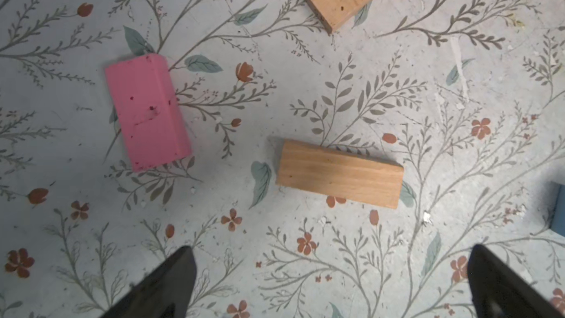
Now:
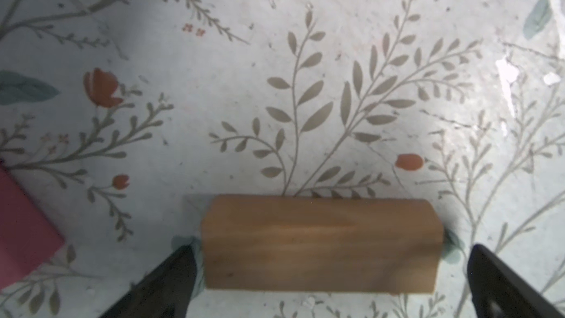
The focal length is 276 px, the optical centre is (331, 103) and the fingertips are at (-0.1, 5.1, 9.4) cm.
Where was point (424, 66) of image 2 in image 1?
[400, 89]
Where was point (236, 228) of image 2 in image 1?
[300, 149]
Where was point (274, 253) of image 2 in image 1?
[316, 166]
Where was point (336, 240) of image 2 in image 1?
[349, 164]
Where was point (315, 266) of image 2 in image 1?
[337, 179]
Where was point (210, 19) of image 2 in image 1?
[305, 50]
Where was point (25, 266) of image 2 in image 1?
[183, 152]
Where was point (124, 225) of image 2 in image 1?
[228, 149]
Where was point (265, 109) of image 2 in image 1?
[321, 96]
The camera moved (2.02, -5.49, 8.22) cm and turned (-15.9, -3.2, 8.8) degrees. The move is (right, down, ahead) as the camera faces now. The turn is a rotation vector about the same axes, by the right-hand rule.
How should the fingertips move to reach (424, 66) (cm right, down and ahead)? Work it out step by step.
In image 1: (400, 89)
Lens distortion: small
Corrected for the turn = (400, 89) rotated by (15.9, 3.2, -8.8) degrees = (412, -4)
Shift in y = -4 - 66 = -70 px
Pixels from centre = -4 - 103 = -107 px
Depth = (focal length * move down - pixels from centre * move ahead) / shift = (276 * (-5.49) - (-107) * 8.22) / (-70) = (-1515.24 - (-879.54)) / (-70) = -635.7 / (-70) = 9.1 cm
Right of the camera = (x - centre x) * depth / focal length = (424 - 331) * 9.1 / 276 = 3.1 cm
Down from the camera = (y - centre y) * depth / focal length = (66 - 103) * 9.1 / 276 = -1.2 cm
From the fingertips = (right, down, depth) - fingertips = (3.1, -1.2, 9.1) - (-0.1, 5.1, 9.4) = (3.2, -6.3, -0.3) cm
Between the fingers? no
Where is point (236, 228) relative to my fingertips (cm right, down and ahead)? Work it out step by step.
In image 1: (300, 149)
Lens distortion: small
Corrected for the turn = (300, 149) rotated by (15.9, 3.2, -8.8) degrees = (317, 75)
Shift in y = 75 - 228 = -153 px
Pixels from centre = 75 - 103 = -28 px
Depth = (focal length * move down - pixels from centre * move ahead) / shift = (276 * (-5.49) - (-28) * 8.22) / (-153) = (-1515.24 - (-230.16)) / (-153) = -1285.08 / (-153) = 8.4 cm
Right of the camera: about -2.9 cm
Down from the camera: about 3.6 cm
From the fingertips = (right, down, depth) - fingertips = (-2.9, 3.6, 8.4) - (-0.1, 5.1, 9.4) = (-2.8, -1.5, -1.0) cm
Between the fingers? maybe
